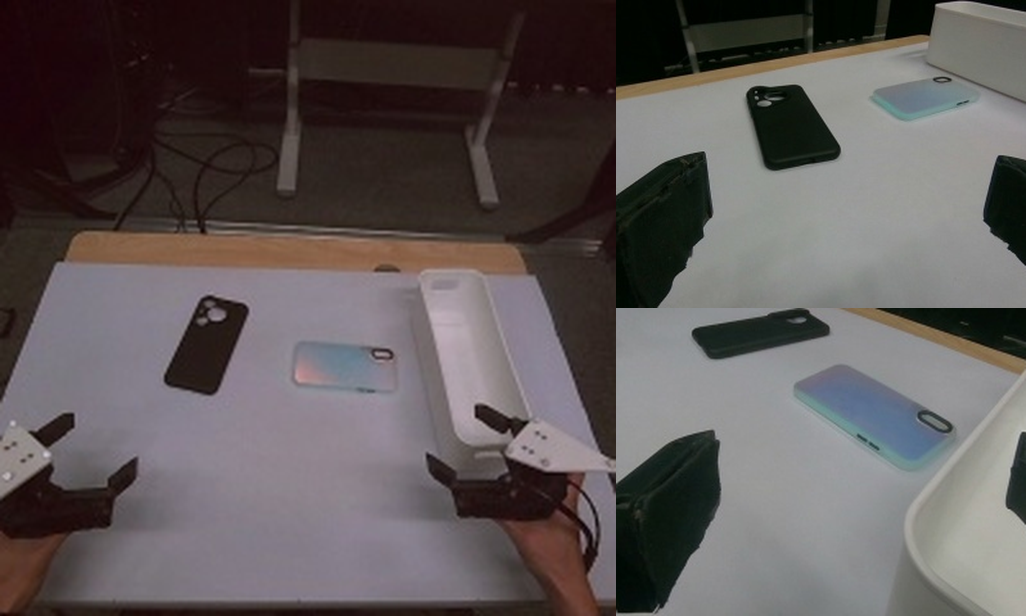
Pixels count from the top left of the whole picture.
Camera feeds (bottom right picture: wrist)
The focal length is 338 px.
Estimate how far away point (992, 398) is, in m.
0.345
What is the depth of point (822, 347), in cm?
41.6
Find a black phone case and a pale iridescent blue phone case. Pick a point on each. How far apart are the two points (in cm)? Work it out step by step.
Black phone case: pixel (758, 332), depth ~ 41.8 cm
Pale iridescent blue phone case: pixel (873, 414), depth ~ 30.0 cm
Gap across the image ~ 16.6 cm
Depth gap = 41.8 - 30.0 = 11.8 cm
Straight-line distance = sqrt(gap across the image**2 + depth gap**2) = sqrt(16.6**2 + 11.8**2) = 20.4 cm
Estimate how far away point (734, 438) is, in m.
0.275
